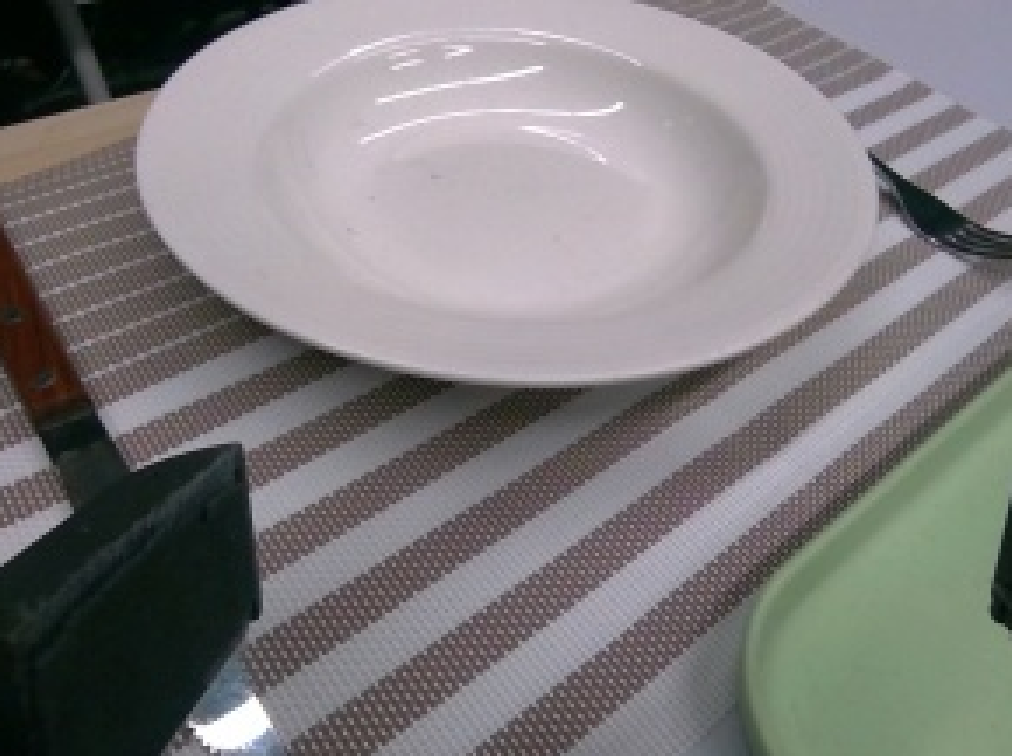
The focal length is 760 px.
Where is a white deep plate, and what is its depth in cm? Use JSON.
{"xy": [509, 190], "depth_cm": 25.1}
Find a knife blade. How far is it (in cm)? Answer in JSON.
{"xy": [243, 743], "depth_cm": 14.1}
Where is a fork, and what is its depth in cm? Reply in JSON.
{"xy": [936, 218], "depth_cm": 27.4}
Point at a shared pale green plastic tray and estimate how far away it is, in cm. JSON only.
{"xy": [926, 740], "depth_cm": 15.2}
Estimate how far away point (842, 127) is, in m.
0.241
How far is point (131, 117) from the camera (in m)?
0.311
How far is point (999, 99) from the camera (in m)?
0.347
